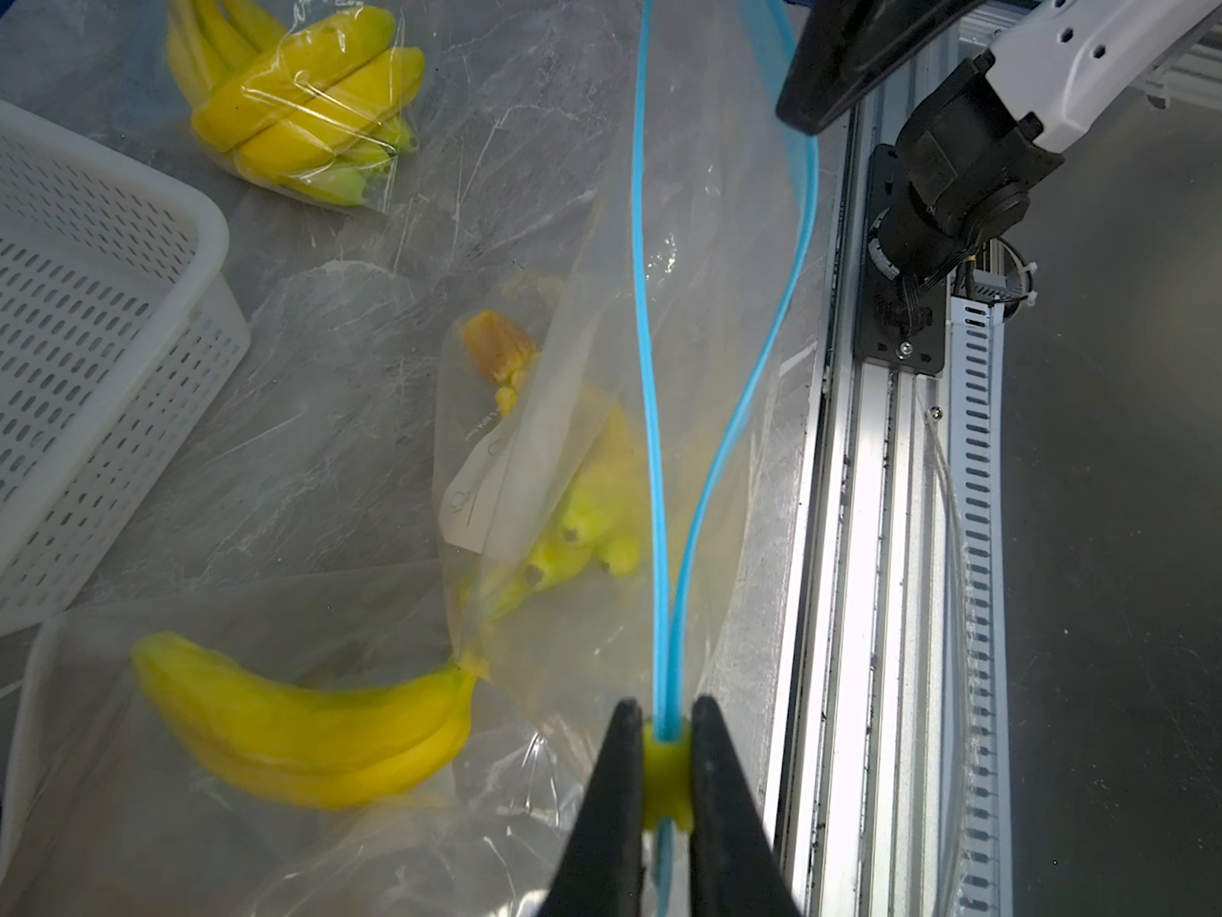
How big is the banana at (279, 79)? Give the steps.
Real size ≈ 14.5 cm
Edge pixels: (197, 134), (385, 10)
Size in the image = √((385 - 197)² + (134 - 10)²) = 225 px
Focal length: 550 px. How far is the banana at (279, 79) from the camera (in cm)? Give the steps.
Depth = focal length × real size / size in the image = 550 × 14.5 / 225 = 35.4 cm
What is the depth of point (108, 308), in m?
0.381
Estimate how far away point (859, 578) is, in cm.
38.0
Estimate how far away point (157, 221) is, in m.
0.324
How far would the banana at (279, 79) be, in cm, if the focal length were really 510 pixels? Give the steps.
Depth = focal length × real size / size in the image = 510 × 14.5 / 225 = 32.9 cm
